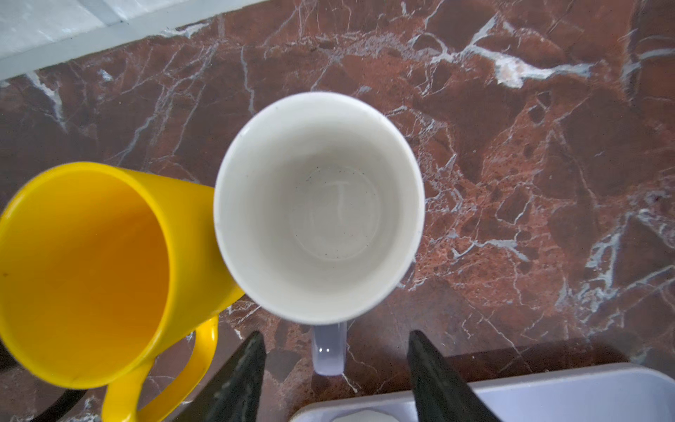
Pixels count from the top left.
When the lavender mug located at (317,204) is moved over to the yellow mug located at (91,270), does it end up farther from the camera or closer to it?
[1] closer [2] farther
[1] closer
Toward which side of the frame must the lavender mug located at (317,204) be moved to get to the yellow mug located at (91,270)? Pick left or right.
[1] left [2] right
[1] left
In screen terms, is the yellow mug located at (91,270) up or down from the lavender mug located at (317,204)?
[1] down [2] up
[1] down
